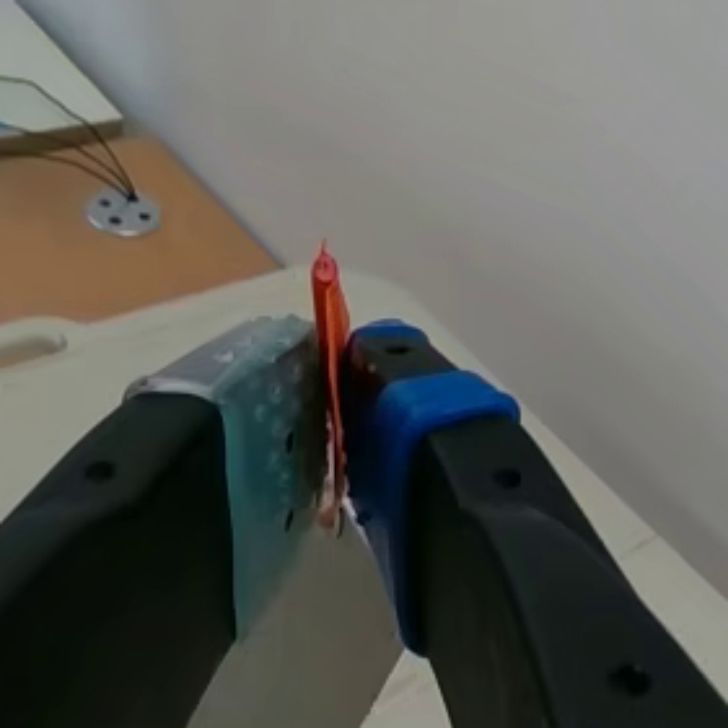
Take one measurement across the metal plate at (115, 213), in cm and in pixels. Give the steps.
Physical size ≈ 6.9 cm
Edges: (86, 209), (158, 217)
Size in pixels = √((158 - 86)² + (217 - 209)²) = 72 px
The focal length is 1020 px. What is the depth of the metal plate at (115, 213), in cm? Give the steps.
Distance = focal length × physical size / size in pixels = 1020 × 6.9 / 72 = 97.8 cm
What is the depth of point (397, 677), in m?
0.469
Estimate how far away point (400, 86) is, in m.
0.817
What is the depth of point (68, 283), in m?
0.910
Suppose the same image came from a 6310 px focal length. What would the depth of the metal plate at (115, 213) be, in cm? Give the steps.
Distance = focal length × physical size / size in pixels = 6310 × 6.9 / 72 = 604.7 cm
